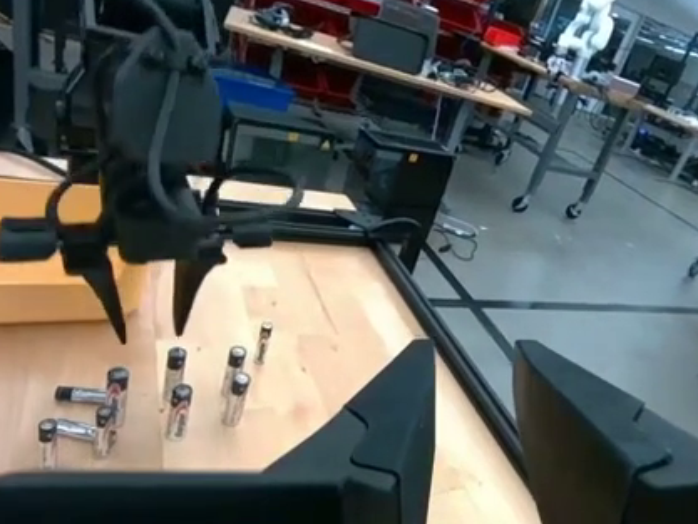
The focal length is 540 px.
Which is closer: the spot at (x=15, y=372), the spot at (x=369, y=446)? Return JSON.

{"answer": "spot at (x=369, y=446)"}

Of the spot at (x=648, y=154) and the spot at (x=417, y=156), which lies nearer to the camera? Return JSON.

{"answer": "spot at (x=417, y=156)"}

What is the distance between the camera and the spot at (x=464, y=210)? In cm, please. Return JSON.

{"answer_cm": 353.9}

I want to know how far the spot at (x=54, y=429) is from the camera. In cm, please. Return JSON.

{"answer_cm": 38.4}

